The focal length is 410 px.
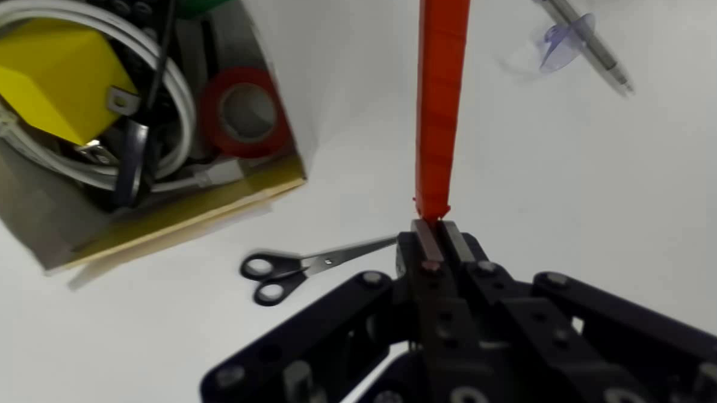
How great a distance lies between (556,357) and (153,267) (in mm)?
356

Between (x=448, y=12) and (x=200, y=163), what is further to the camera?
(x=200, y=163)

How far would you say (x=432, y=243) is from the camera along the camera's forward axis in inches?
5.60

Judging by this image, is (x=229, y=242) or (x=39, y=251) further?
(x=229, y=242)

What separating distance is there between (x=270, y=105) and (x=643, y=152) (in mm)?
304

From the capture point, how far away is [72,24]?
8.99 inches

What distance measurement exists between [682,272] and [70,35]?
1.653ft

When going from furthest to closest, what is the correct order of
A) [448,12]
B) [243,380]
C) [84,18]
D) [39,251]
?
[39,251] > [84,18] > [448,12] > [243,380]

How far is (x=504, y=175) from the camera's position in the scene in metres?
0.344

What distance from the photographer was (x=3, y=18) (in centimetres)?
21.4

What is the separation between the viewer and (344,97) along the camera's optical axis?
1.045 feet

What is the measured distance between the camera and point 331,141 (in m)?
0.330

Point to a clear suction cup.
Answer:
(560, 45)

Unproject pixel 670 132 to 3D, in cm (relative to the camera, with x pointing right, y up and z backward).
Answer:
(25.2, 5.6, -33.6)

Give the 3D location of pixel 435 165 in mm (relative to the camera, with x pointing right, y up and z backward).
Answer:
(29, 13, -153)

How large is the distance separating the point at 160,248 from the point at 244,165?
81 millimetres

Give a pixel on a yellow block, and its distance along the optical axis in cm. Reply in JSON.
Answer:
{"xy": [58, 79], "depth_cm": 21.6}

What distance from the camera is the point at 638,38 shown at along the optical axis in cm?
31.1

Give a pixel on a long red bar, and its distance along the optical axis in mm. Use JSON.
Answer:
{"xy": [441, 97], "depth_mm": 140}

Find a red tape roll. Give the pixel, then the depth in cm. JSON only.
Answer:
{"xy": [247, 112], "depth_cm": 31.4}

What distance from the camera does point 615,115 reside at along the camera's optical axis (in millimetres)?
330
